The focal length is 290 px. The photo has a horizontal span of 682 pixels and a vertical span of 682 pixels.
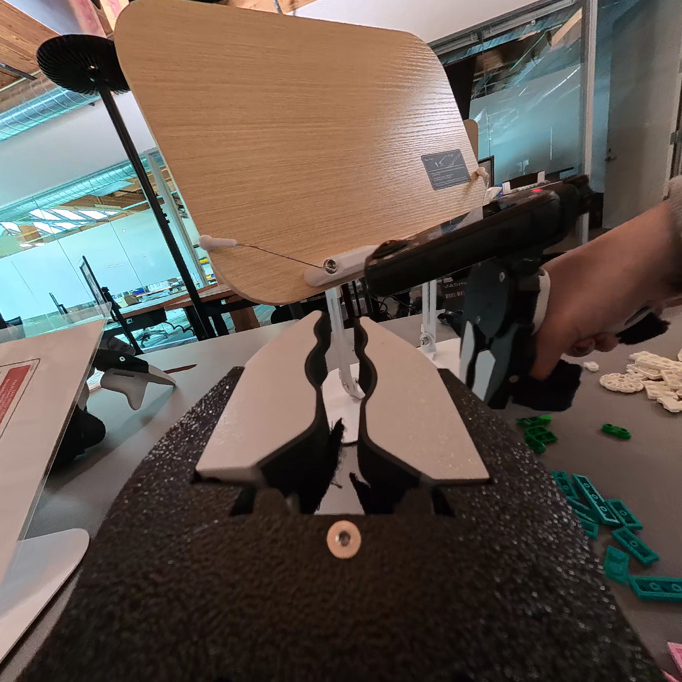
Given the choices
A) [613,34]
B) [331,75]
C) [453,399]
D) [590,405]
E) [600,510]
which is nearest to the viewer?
[453,399]

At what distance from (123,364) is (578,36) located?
187.81 inches

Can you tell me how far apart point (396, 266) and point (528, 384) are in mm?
113

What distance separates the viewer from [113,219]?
13.199ft

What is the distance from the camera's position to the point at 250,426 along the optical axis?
0.243 ft

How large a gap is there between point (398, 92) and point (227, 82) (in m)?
0.183

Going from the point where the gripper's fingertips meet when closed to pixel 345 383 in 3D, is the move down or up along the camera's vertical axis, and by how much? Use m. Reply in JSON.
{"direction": "down", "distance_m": 0.059}

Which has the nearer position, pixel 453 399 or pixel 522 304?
pixel 453 399

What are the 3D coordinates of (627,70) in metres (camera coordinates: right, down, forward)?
(3.345, -3.158, 3.337)

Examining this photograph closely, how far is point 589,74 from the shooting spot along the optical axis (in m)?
2.844

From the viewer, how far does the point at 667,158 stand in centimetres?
317.8

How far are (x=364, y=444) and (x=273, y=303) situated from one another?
17.1cm

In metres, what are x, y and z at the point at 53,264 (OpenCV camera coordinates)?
(-3.939, -1.044, 3.920)

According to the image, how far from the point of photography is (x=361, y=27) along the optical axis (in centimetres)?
28.8

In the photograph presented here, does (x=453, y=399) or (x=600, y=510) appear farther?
(x=600, y=510)

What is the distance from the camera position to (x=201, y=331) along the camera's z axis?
2240mm

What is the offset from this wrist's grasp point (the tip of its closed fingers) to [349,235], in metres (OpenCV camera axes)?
(0.007, -0.084, 0.111)

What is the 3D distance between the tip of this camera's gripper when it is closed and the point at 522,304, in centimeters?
10.8

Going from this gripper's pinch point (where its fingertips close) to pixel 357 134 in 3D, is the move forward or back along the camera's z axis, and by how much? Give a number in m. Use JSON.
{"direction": "forward", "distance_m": 0.130}

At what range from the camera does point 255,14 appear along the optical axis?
23.6 cm

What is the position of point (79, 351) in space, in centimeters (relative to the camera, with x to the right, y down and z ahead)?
(-20.3, 0.8, 22.2)

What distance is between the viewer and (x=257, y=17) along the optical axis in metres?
0.236

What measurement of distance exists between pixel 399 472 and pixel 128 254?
208.18 inches

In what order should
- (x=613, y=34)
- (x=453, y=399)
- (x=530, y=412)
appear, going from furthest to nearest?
(x=613, y=34) > (x=530, y=412) > (x=453, y=399)

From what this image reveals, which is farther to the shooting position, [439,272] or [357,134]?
[357,134]

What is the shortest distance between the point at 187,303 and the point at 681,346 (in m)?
2.011

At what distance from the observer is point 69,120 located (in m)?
3.204
